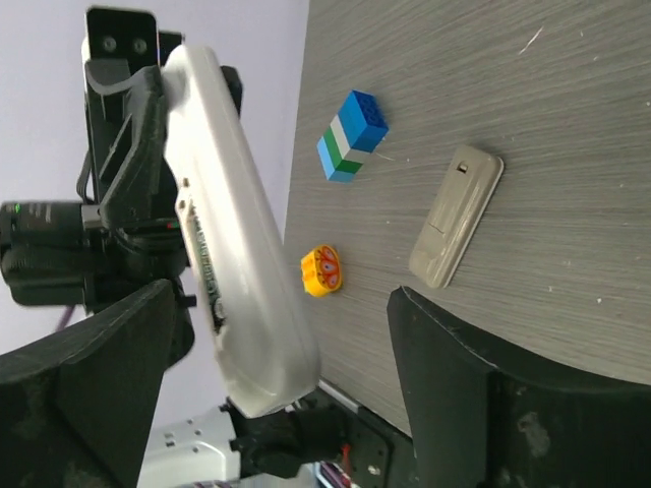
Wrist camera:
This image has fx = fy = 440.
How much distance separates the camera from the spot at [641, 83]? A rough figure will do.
Depth: 30 centimeters.
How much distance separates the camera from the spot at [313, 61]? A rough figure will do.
Depth: 70 centimeters.
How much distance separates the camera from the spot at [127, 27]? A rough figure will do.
Depth: 26 centimeters.
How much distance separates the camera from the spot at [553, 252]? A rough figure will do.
Depth: 34 centimeters.
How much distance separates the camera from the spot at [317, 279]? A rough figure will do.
Depth: 57 centimeters.
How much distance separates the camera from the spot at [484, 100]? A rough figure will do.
Depth: 41 centimeters.
